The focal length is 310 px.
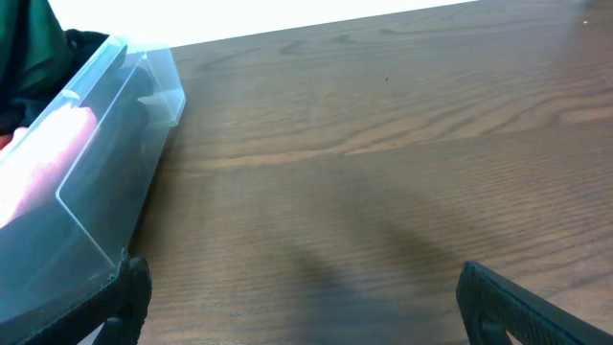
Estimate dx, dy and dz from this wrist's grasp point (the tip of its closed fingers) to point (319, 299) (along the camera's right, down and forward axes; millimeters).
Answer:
(12, 58, 131)

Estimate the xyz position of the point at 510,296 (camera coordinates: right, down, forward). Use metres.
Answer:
(0.050, 0.030, 0.074)

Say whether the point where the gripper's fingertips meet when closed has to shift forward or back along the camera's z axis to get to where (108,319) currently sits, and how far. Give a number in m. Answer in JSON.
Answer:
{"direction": "back", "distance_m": 0.020}

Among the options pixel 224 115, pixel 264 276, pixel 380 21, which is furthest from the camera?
pixel 380 21

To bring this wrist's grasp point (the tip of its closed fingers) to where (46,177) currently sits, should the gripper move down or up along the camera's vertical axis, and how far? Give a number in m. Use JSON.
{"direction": "up", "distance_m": 0.031}

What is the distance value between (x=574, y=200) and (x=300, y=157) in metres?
0.24

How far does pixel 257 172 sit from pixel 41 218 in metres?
0.18

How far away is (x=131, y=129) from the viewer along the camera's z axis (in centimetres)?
28.1

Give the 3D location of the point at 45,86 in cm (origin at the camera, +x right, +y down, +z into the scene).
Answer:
(-22.2, -7.3, 26.5)

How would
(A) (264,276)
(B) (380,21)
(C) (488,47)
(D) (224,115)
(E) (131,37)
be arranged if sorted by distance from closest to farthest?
(A) (264,276)
(E) (131,37)
(D) (224,115)
(C) (488,47)
(B) (380,21)

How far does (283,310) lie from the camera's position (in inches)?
8.78

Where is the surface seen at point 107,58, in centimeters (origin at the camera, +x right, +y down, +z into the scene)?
(-15.6, -8.9, 24.5)

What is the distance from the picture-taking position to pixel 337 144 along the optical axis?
1.111 feet

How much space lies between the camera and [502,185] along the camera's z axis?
0.906 ft

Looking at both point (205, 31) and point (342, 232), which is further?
point (205, 31)

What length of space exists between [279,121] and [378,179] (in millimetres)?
147

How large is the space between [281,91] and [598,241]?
1.168ft

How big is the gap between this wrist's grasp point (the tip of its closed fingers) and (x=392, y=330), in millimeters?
145

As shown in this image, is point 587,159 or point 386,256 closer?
point 386,256

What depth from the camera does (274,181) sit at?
311mm

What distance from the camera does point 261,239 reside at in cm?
26.6

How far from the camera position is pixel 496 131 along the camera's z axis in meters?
0.32

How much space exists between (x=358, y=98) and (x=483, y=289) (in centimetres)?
33.3

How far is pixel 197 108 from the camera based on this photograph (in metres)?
0.42

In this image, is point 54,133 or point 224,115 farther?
point 224,115

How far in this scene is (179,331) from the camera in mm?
221

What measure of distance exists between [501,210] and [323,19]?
18.16 inches
